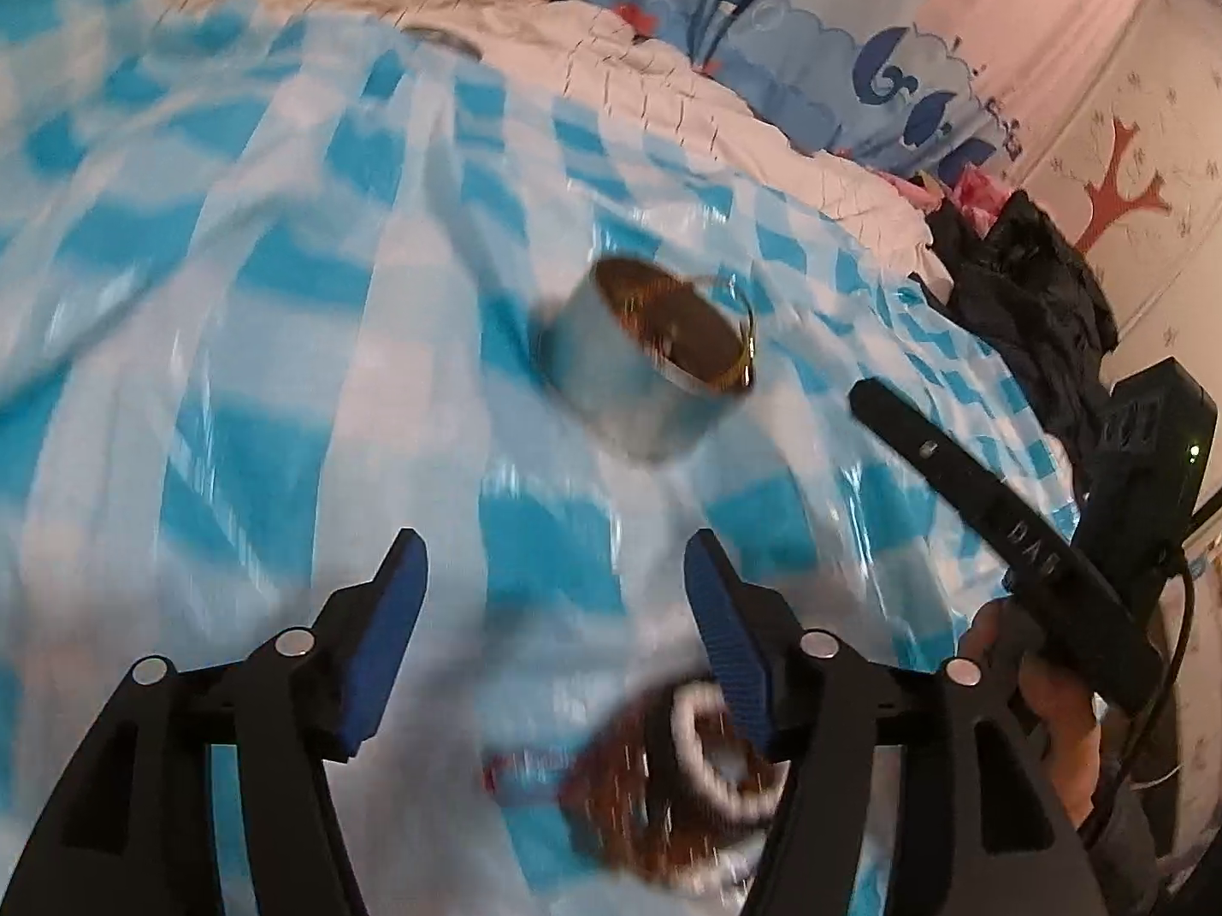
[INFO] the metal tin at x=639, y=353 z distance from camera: 206 millimeters
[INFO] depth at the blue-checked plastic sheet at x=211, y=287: 164 millimeters
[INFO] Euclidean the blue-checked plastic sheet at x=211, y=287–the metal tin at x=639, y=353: 169 millimeters
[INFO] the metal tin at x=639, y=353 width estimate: 84 millimeters
